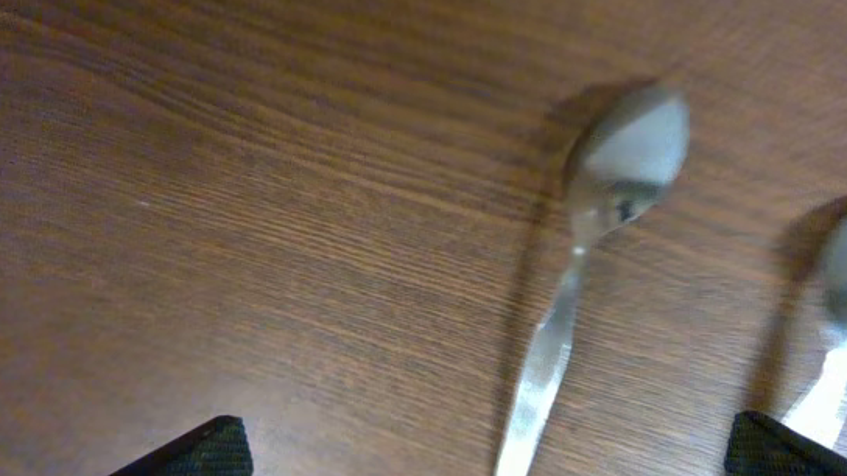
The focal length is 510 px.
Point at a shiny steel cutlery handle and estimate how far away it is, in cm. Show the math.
Position in the image: (544, 367)
Edges: (517, 385), (554, 398)
Apparent span = sqrt((554 - 517)**2 + (398 - 385)**2) = 39 px
Actual span ~ 1.2 cm
Distance = focal length * actual span / apparent span = 510 * 1.2 / 39 = 15.7 cm
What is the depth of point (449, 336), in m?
0.150
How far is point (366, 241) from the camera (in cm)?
14.8
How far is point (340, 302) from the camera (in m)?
0.152
